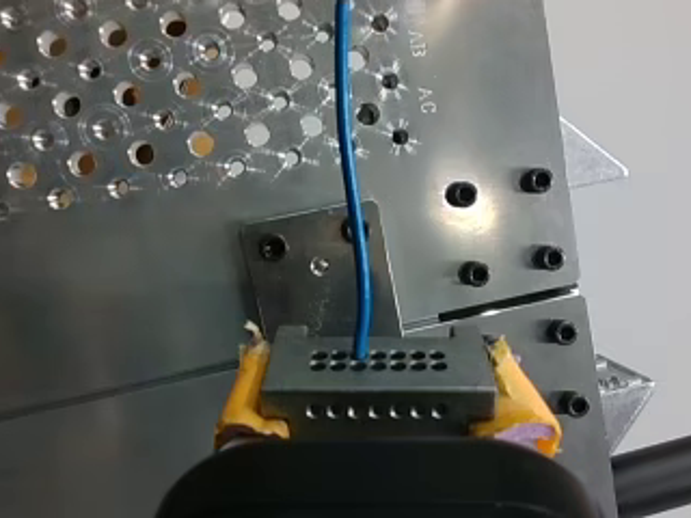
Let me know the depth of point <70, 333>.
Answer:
Looks like 9.1 in.
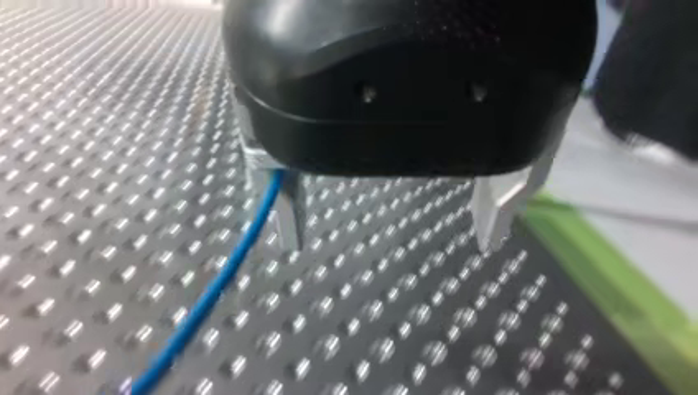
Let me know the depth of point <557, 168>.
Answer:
Looks like 16.3 in.
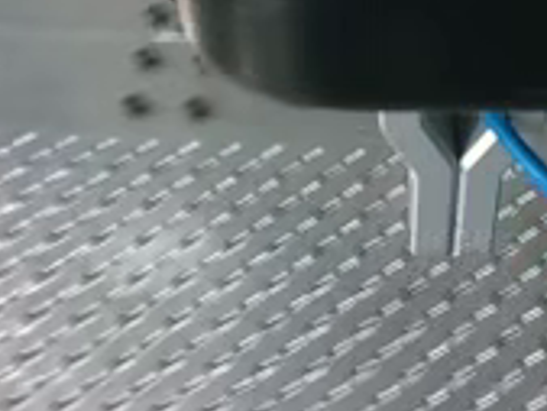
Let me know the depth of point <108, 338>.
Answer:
Looks like 16.9 in.
